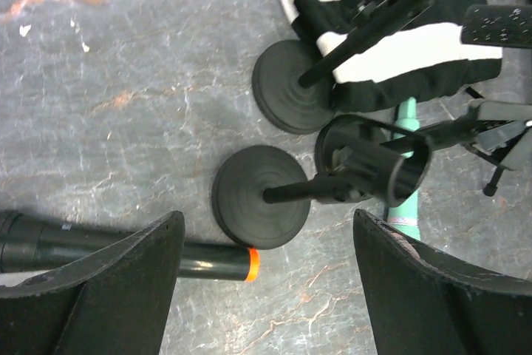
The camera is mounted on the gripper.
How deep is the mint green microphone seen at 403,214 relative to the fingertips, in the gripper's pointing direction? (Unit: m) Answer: Approx. 0.131m.
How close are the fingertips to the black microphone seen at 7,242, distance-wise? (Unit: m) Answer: Approx. 0.205m.
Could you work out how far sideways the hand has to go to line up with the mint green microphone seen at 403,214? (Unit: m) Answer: Right 0.163m.
